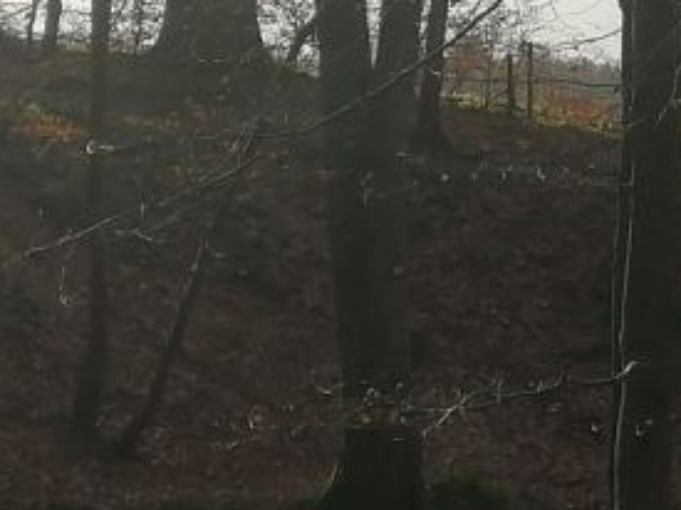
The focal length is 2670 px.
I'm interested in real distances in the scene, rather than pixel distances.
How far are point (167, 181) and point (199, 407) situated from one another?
3355mm

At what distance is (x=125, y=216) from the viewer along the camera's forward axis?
1167 cm

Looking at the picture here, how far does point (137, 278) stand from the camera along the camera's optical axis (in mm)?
24800

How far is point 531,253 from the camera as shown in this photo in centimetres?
2682

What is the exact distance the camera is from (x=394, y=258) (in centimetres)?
1766

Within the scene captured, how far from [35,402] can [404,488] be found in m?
4.91

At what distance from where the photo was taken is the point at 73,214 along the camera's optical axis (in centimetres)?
2565

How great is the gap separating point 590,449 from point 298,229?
5.62 metres

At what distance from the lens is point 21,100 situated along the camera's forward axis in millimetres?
27375

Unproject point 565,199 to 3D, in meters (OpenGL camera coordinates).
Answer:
(2.44, 0.60, -28.55)

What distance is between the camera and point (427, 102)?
79.6 feet

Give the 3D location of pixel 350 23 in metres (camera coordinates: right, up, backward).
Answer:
(0.07, 1.29, -14.85)

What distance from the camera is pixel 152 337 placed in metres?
23.4

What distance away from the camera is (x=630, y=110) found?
29.2ft

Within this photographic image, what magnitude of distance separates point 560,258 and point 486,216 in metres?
1.03

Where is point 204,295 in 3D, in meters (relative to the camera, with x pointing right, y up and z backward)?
(-1.23, -0.38, -24.72)
